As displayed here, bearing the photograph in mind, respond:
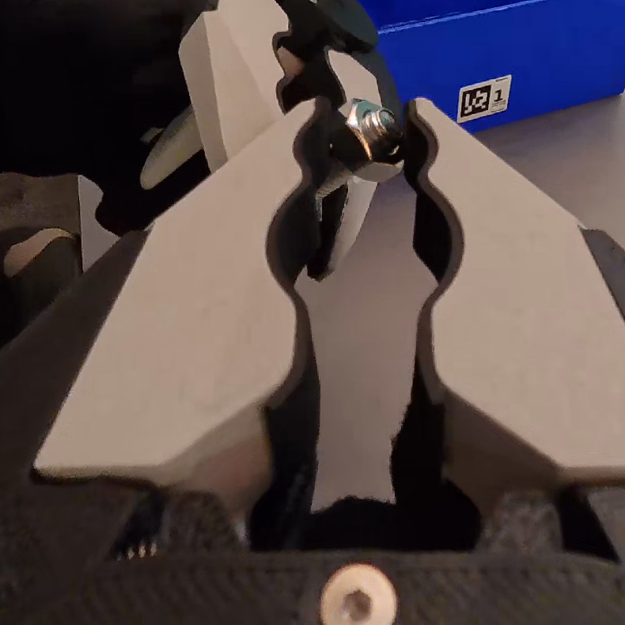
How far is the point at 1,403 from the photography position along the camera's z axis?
0.250ft

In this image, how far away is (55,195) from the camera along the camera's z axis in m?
1.584

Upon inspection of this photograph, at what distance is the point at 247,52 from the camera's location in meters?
0.155

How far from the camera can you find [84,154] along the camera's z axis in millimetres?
313

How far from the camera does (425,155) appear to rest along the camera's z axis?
0.112 metres

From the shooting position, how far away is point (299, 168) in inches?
4.16

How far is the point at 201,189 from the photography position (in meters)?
0.102

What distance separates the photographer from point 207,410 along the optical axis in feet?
0.242

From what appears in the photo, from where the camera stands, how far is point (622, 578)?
5.6 cm
